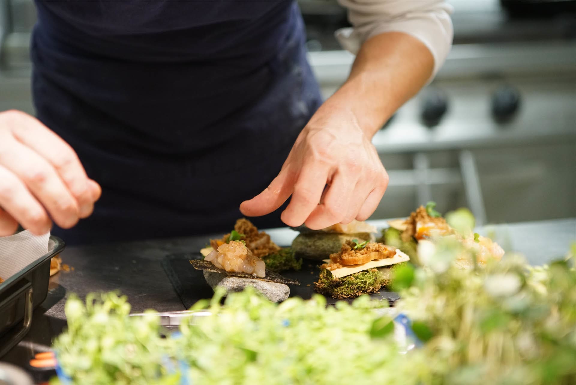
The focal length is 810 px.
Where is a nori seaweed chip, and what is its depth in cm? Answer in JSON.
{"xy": [245, 275], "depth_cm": 64.4}
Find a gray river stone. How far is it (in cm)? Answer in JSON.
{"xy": [242, 283], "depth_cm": 62.9}
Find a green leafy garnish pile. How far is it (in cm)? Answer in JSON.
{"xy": [349, 284], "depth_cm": 65.7}
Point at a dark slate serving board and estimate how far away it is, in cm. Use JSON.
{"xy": [200, 287], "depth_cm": 66.3}
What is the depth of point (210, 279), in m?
0.652
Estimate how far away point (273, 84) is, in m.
0.855
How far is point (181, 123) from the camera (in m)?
0.815
